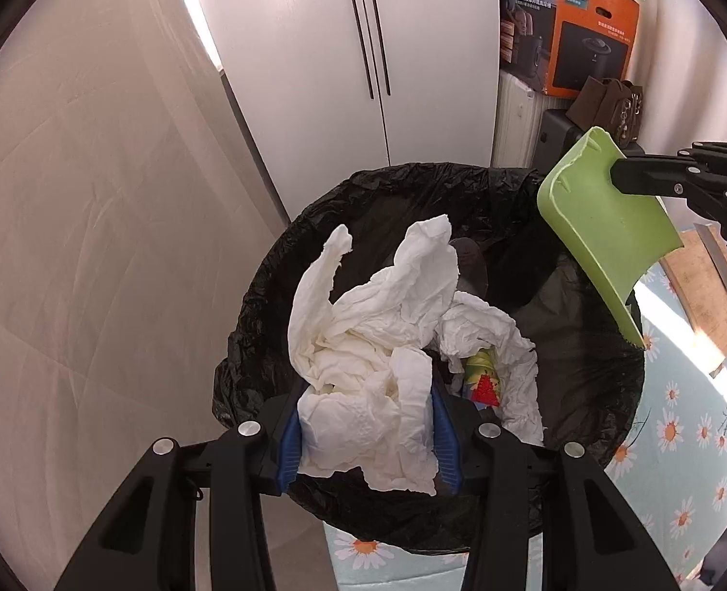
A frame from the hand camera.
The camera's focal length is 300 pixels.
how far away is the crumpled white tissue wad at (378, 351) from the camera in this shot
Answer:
10.2cm
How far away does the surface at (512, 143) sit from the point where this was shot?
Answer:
103.3cm
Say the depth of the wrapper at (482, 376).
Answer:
18.5cm
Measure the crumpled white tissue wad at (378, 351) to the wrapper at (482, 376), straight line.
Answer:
11.7cm
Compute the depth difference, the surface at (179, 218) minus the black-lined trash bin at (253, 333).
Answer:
29.5cm
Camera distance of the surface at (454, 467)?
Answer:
6.8cm
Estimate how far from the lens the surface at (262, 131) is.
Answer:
94.2cm
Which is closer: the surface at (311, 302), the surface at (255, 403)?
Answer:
The surface at (311, 302)
